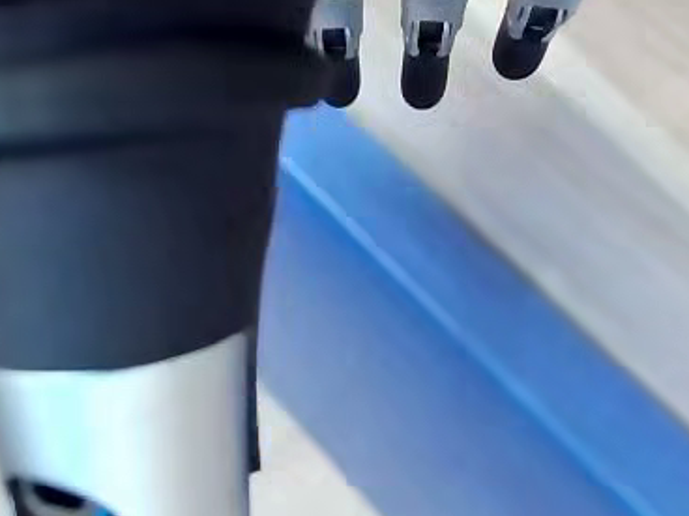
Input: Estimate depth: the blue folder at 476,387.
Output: about 0.130m
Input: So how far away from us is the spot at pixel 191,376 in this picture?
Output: about 0.069m
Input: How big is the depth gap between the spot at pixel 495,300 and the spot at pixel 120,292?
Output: about 0.089m
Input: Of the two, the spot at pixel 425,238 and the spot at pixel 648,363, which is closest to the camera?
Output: the spot at pixel 425,238
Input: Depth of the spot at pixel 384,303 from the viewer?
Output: about 0.162m
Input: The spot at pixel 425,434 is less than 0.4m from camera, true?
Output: yes
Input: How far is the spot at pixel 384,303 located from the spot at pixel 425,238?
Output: about 0.022m
